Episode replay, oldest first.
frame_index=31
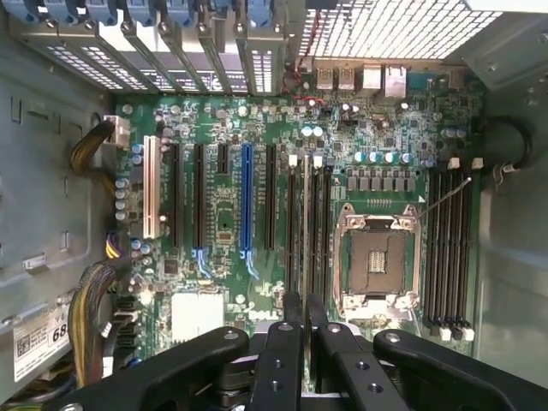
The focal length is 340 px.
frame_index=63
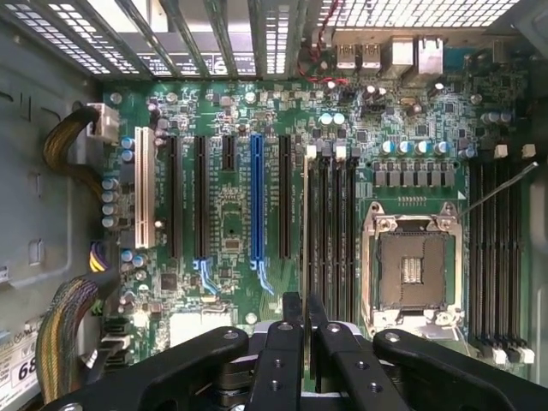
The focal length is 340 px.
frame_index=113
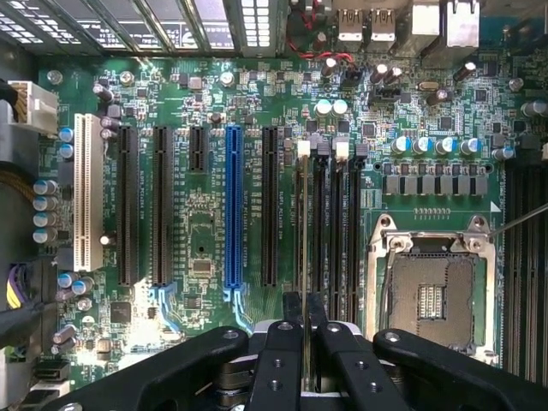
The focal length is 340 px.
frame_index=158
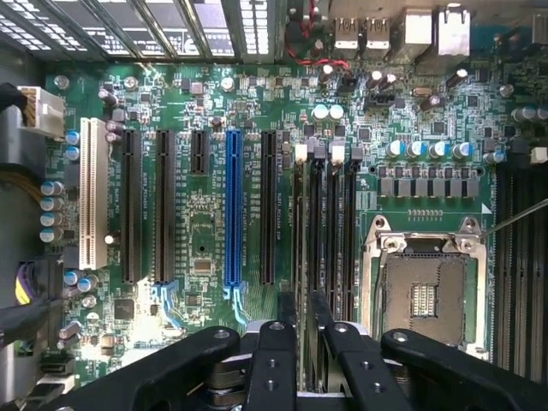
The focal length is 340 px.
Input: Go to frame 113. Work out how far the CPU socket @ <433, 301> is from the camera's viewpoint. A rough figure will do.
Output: 20 centimetres
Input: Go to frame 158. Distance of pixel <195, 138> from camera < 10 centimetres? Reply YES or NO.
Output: NO
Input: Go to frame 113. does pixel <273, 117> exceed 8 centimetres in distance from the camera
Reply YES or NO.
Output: YES
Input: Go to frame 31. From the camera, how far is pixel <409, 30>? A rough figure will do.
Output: 21 centimetres
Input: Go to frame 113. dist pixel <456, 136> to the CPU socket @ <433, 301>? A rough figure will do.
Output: 10 centimetres
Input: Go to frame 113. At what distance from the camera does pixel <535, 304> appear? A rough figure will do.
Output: 20 centimetres
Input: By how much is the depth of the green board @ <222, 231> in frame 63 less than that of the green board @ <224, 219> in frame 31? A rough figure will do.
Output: 4 centimetres
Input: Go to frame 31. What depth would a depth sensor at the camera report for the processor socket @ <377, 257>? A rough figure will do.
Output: 30 centimetres
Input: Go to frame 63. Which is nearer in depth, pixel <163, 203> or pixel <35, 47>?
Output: pixel <35, 47>
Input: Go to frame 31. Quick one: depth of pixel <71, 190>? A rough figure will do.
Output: 24 centimetres
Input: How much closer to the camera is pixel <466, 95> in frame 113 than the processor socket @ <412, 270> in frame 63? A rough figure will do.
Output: 5 centimetres
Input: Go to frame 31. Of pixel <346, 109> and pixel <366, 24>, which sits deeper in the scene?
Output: pixel <346, 109>
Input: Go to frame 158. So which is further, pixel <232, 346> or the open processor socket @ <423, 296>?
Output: the open processor socket @ <423, 296>
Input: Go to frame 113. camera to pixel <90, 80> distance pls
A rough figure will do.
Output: 19 centimetres
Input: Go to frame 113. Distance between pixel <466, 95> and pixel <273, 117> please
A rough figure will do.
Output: 11 centimetres
